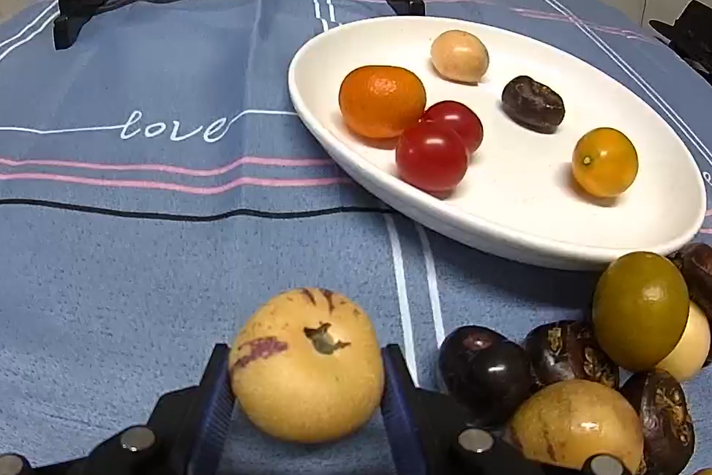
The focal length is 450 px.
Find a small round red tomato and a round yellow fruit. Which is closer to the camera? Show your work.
Small round red tomato: pixel (432, 156), depth ≈ 18.6 cm
Round yellow fruit: pixel (306, 358), depth ≈ 10.1 cm
Comparison: 10.1 < 18.6
Closer to the camera: round yellow fruit
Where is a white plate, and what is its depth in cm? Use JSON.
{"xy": [517, 206], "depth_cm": 20.0}
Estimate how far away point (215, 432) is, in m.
0.09
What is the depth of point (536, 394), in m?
0.12
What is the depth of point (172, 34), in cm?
33.9
